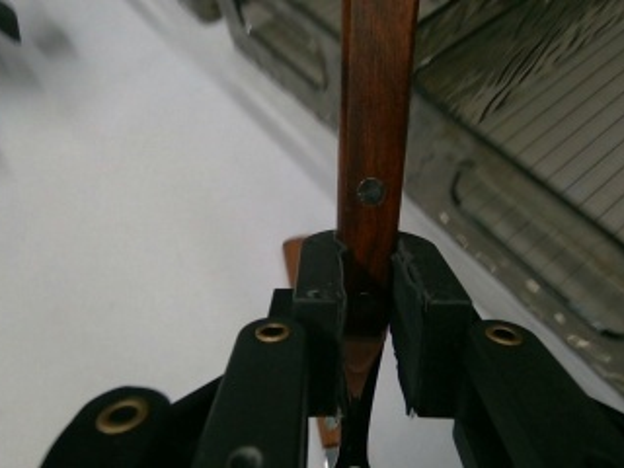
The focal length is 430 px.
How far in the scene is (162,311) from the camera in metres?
0.216

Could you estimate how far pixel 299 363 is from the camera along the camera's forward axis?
61 mm

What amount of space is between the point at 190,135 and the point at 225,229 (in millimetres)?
76

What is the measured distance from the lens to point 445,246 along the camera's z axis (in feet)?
0.687

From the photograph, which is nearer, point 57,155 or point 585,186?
point 585,186

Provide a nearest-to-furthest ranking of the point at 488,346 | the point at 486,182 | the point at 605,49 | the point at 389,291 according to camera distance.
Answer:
the point at 488,346, the point at 389,291, the point at 486,182, the point at 605,49

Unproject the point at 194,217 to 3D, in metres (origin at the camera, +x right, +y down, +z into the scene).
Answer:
(-0.066, -0.009, 0.240)

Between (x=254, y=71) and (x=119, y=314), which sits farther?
(x=254, y=71)

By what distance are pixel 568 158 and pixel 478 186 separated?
0.096 meters

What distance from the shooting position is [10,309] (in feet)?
0.758

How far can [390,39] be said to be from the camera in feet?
0.249

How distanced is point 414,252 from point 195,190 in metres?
0.187

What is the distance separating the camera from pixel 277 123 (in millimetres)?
263

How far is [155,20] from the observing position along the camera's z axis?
0.333 metres

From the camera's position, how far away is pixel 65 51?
332 millimetres

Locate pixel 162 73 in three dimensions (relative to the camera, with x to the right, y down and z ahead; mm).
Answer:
(-106, -114, 303)

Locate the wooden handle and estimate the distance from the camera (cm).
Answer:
(377,147), 8.2 cm

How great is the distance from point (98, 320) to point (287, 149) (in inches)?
5.45
